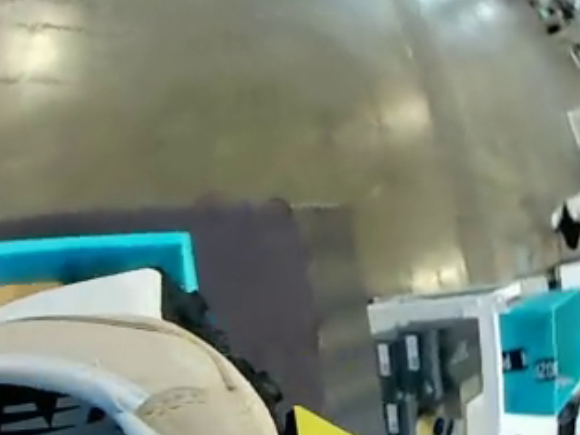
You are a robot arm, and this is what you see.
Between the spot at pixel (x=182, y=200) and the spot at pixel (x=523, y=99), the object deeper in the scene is the spot at pixel (x=523, y=99).
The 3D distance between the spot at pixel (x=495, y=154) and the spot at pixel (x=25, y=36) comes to 3.21 metres.
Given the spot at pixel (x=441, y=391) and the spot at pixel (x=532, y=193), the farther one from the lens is the spot at pixel (x=532, y=193).
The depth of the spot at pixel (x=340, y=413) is 0.47 metres.
